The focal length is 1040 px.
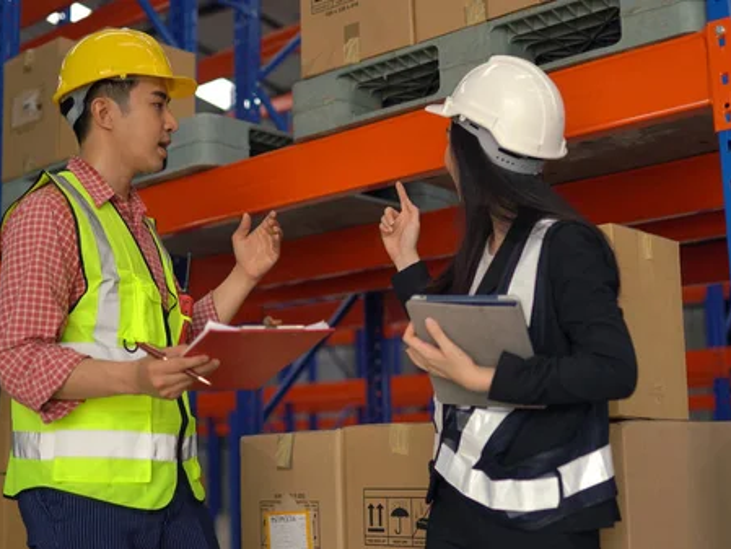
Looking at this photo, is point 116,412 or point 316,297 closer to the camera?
point 116,412

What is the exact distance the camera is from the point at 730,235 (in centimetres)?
235

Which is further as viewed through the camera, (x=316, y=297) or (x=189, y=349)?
(x=316, y=297)

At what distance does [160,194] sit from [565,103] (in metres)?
1.69

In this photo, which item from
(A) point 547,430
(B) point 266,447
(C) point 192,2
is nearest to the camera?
(A) point 547,430

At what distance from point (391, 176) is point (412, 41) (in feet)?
1.28

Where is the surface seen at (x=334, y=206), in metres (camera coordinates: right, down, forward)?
(-0.11, -0.25, 3.84)

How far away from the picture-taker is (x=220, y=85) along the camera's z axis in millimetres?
14220

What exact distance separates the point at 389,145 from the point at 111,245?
3.28ft

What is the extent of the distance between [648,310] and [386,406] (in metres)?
3.49

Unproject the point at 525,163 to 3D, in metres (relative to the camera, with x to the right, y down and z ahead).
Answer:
(0.33, -0.23, 2.16)

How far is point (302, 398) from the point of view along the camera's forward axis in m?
10.9

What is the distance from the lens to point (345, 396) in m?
10.4

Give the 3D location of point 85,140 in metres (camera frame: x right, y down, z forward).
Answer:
(-0.70, -0.34, 2.59)

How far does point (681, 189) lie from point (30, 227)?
2.20 m

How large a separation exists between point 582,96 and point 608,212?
1.15 meters

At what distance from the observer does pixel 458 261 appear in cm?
219

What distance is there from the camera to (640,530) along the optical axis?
2.41 metres

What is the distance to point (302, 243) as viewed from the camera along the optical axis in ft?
15.4

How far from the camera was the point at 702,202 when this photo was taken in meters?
3.50

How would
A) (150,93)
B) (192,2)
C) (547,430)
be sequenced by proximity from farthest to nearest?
(192,2) > (150,93) > (547,430)

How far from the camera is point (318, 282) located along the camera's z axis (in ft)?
19.1
